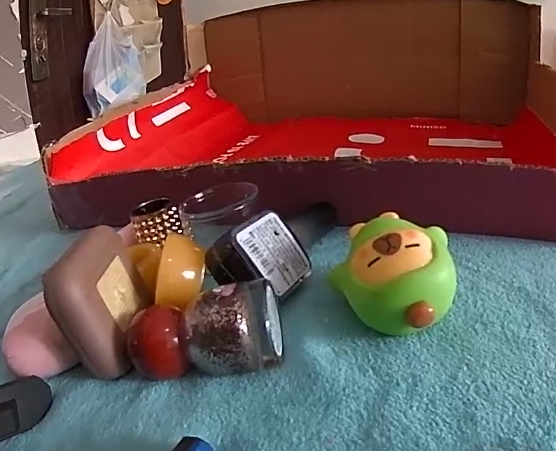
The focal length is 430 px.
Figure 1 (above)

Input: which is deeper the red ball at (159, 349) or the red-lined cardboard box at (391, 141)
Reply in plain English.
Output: That's the red-lined cardboard box.
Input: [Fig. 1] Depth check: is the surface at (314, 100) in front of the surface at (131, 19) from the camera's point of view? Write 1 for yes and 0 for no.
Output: 1
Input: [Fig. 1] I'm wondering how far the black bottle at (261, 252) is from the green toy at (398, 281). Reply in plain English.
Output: 5.6 cm
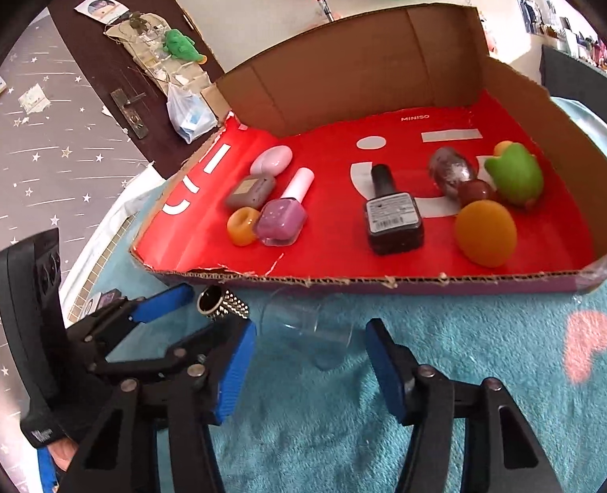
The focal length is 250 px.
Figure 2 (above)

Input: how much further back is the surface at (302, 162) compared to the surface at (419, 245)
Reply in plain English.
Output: 12.9 cm.
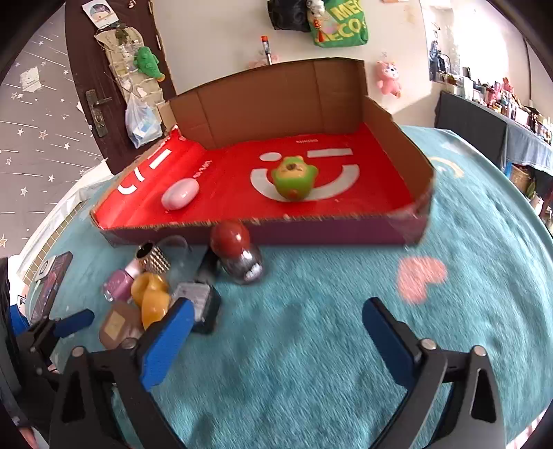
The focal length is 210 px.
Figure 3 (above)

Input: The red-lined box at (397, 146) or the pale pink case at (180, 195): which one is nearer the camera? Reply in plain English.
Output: The red-lined box sits closer.
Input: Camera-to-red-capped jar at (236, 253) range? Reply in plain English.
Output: Roughly 13.3 cm.
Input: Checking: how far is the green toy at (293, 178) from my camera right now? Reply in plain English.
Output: About 19.3 cm from the camera.
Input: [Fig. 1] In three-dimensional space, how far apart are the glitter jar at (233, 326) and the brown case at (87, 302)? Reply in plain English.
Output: Estimated: 5.3 cm.
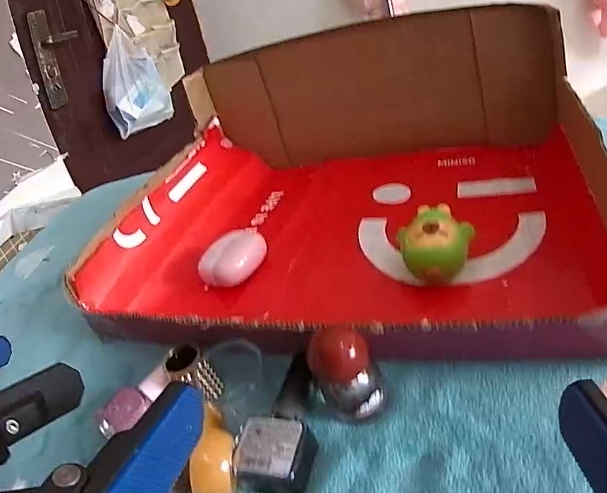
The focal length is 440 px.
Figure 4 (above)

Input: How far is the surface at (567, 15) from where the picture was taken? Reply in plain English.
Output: Looks like 104.8 cm.
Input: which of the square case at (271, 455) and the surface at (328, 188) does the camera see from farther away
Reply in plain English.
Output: The surface at (328, 188) is the farther one.
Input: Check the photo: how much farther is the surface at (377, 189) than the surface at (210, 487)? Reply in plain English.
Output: The surface at (377, 189) is 20.6 cm farther back.
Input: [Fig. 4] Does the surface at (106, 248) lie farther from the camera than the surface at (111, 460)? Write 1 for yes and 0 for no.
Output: 1
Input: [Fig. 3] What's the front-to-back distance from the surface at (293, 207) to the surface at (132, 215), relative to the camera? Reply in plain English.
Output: It's 3.6 cm farther away.
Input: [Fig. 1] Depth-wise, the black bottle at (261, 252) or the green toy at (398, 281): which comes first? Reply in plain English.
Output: Pretty sure it's the green toy.
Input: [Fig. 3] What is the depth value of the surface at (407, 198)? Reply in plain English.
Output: Close to 15.1 cm.
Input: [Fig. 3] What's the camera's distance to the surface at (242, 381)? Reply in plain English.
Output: Around 10.8 cm.
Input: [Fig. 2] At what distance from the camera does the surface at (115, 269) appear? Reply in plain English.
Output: It's 37.0 cm away.
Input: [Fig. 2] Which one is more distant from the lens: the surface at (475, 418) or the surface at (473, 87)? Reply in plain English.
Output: The surface at (473, 87) is further.
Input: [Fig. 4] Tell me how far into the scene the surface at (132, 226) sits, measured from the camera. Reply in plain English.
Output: The surface at (132, 226) sits about 35.4 cm away.
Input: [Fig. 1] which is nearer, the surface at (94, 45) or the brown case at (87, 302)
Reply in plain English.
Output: The brown case at (87, 302) is the nearer one.
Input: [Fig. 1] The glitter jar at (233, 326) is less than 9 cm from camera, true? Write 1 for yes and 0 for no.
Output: 0
